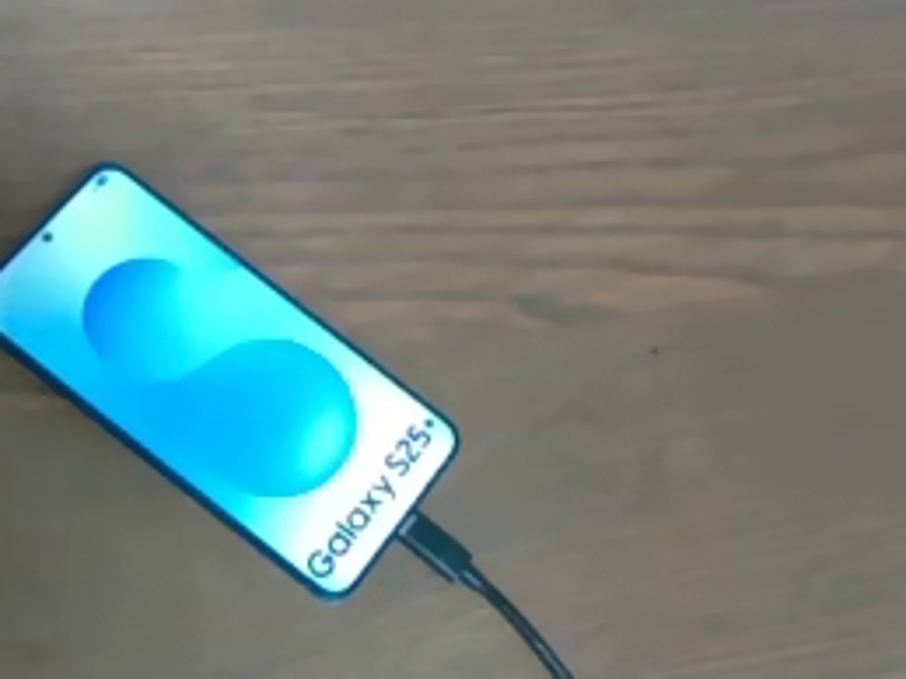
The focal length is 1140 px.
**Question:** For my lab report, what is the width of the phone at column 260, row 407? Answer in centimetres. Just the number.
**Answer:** 7.3

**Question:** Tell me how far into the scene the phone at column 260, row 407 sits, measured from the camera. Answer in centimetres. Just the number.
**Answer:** 37.4

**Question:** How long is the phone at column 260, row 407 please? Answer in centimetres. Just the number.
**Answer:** 15.3

